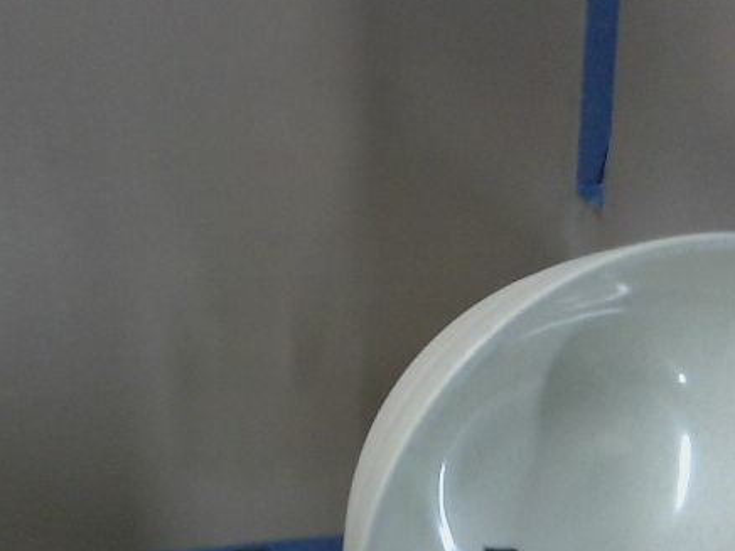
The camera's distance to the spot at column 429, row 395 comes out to 18.4 centimeters.
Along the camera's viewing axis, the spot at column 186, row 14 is 19.6 centimeters out.
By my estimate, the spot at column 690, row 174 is 24.3 centimeters from the camera.
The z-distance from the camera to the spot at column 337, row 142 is 21.2 centimeters.
